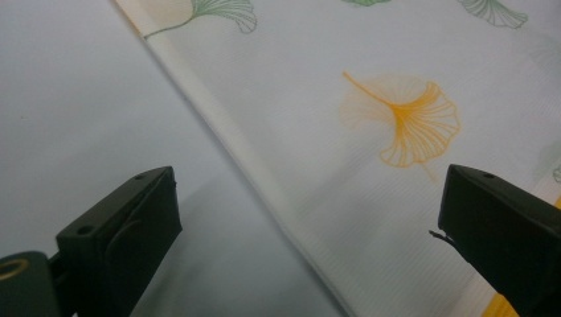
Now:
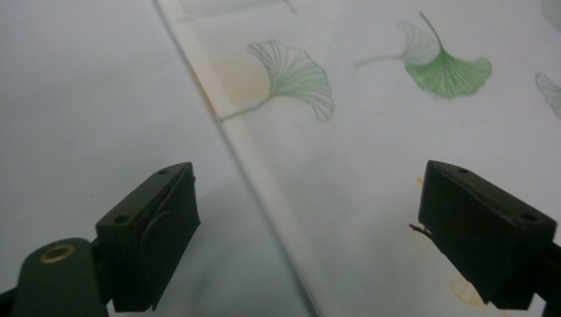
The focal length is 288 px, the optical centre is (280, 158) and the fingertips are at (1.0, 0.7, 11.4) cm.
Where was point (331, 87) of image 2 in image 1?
[253, 4]
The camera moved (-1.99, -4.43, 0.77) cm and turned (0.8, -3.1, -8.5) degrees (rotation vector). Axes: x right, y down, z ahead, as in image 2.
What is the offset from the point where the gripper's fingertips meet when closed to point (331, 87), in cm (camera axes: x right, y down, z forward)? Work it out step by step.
Match in image 1: (253, 4)
Lens distortion: small
Without the rotation = (253, 4) rotated by (-0.8, 3.1, 8.5) degrees = (291, 8)
Parallax in y = 8 − 87 = -79 px
Pixels from centre = 8 − 158 = -150 px
Depth = (focal length × move down − pixels from centre × move ahead) / parallax = (288 × (-4.43) − (-150) × 0.77) / (-79) = (-1275.84 − (-115.5)) / (-79) = -1160.34 / (-79) = 14.7 cm
Right of the camera = (x − centre x) × depth / focal length = (331 − 280) × 14.7 / 288 = 2.6 cm
Down from the camera = (y − centre y) × depth / focal length = (87 − 158) × 14.7 / 288 = -3.6 cm
From the fingertips = (right, down, depth) − fingertips = (2.6, -3.6, 14.7) − (1.0, 0.7, 11.4) = (1.6, -4.3, 3.3) cm
Between the fingers? no
